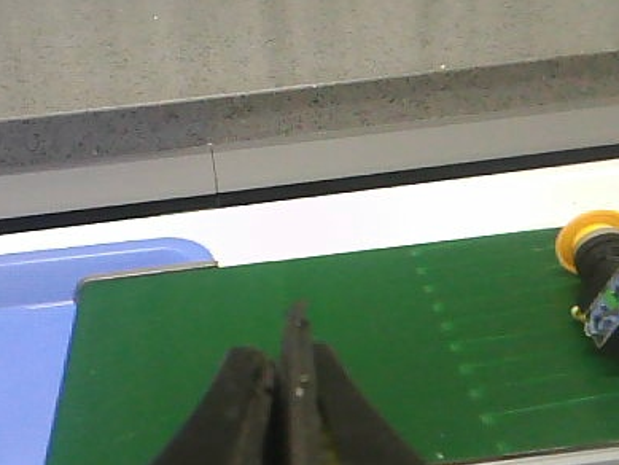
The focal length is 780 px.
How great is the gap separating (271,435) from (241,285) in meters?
0.326

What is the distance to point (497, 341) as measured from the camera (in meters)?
0.372

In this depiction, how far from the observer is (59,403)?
0.356 metres

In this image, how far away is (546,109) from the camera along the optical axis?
0.606 metres

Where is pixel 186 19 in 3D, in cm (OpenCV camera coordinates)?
(-11.3, -19.5, 71.1)

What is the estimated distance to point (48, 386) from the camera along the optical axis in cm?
45.7

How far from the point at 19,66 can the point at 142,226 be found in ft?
0.576

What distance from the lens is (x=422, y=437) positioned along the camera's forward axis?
0.329m

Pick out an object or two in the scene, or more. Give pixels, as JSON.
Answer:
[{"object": "belt", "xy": [291, 317]}]

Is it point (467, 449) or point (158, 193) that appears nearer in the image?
point (467, 449)

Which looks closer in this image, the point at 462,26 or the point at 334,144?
the point at 334,144

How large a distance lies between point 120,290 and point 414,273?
159 millimetres

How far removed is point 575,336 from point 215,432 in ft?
1.037

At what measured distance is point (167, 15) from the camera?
72.7 cm

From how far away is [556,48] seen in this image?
0.604m

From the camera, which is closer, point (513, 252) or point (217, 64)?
point (513, 252)

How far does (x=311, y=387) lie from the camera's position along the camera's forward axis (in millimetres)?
94

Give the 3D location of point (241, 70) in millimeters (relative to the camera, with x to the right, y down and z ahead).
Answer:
(-53, -125, 601)
